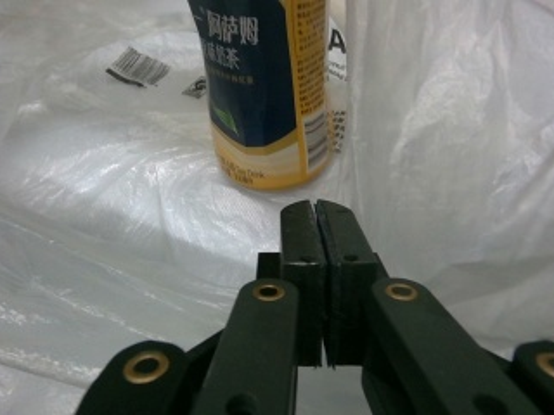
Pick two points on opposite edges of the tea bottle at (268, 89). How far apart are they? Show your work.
Physical size ~ 5.0 cm
Edges: (208, 99), (328, 80)
Size in pixels = sqrt((328 - 208)**2 + (99 - 80)**2) = 121 px
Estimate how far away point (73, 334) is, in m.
0.146
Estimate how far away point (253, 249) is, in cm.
16.5
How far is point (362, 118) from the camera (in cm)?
20.7
